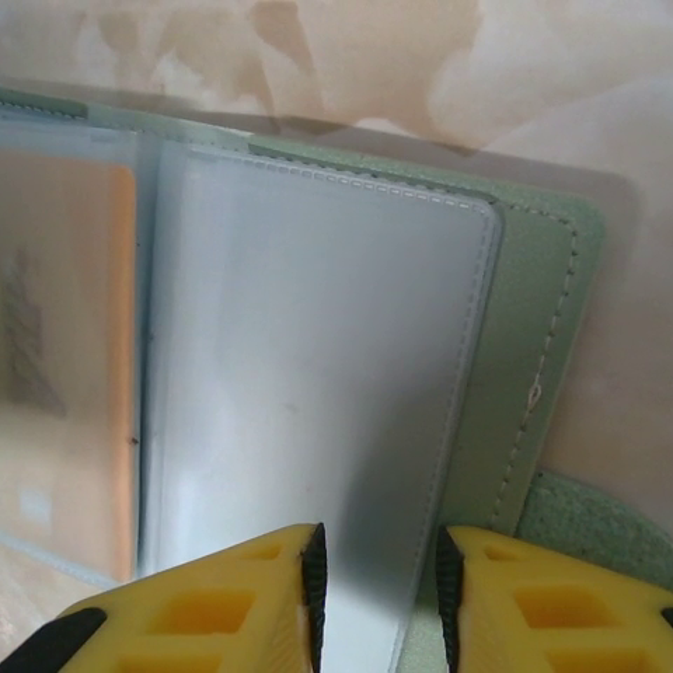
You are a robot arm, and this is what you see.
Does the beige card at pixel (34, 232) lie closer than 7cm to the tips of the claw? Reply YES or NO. NO
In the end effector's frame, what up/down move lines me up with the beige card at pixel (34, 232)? up: 4.5cm
